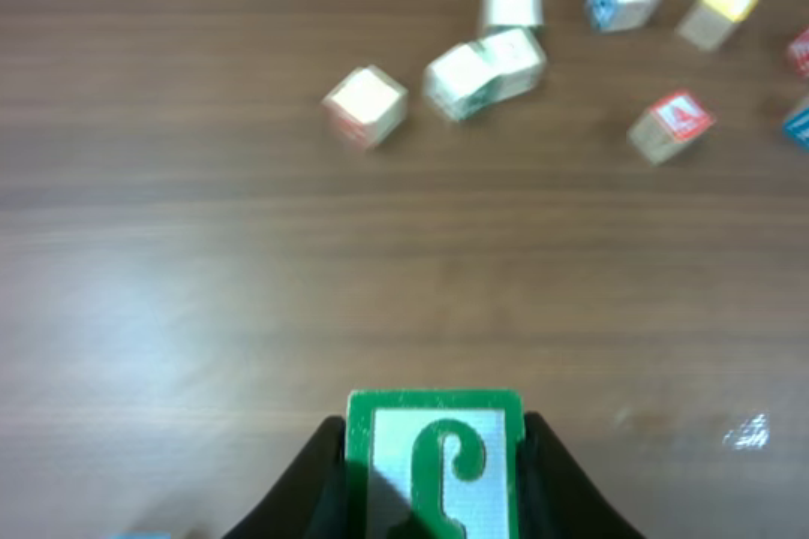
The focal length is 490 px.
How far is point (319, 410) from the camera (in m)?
0.265
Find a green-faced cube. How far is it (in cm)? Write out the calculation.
Location: (462, 81)
Endpoints: (431, 103), (489, 63)
Apparent size = sqrt((489 - 431)^2 + (103 - 63)^2) = 70 px
Actual size: about 4.6 cm
Distance from the camera = focal length * actual size / apparent size = 490 * 4.6 / 70 = 32.2 cm
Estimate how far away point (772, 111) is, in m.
0.348
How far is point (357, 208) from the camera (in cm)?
30.0
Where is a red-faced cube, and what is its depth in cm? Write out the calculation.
Location: (676, 120)
Endpoints: (651, 106), (686, 145)
Apparent size = sqrt((686 - 651)^2 + (145 - 106)^2) = 52 px
Actual size: about 3.3 cm
Distance from the camera = focal length * actual size / apparent size = 490 * 3.3 / 52 = 31.1 cm
